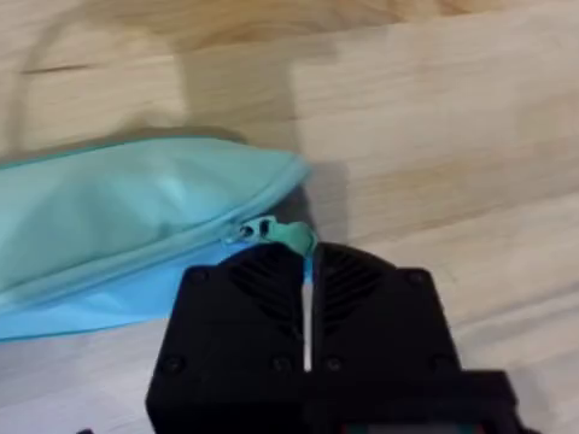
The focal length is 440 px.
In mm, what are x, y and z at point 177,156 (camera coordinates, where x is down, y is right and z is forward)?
(-29, -53, 210)

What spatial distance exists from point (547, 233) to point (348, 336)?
0.269 m

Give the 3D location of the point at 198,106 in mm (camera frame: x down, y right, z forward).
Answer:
(-61, -50, 244)

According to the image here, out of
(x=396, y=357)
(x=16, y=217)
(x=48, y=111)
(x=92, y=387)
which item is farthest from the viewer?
(x=92, y=387)

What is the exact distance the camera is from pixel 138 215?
212 millimetres

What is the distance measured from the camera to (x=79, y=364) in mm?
270

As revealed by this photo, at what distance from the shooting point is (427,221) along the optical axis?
0.997ft

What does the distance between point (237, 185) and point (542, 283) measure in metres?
0.277

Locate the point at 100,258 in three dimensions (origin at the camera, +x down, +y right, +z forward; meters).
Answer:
(0.020, -0.089, 0.211)

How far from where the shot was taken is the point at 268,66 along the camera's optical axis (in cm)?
24.7

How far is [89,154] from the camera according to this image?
0.216m

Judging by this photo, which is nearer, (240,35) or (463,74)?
(240,35)

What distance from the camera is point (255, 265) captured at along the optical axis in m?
0.175

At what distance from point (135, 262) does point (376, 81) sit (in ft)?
0.564

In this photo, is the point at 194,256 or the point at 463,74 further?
the point at 463,74

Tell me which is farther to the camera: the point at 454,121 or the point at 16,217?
the point at 454,121

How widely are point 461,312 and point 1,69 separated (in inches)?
13.02

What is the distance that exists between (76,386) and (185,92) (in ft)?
0.619

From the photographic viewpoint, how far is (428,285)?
15.9cm

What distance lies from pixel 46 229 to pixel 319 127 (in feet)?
0.504

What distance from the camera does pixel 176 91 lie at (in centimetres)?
23.9

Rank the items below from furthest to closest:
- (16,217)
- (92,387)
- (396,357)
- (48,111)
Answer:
1. (92,387)
2. (48,111)
3. (16,217)
4. (396,357)

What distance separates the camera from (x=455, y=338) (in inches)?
13.49
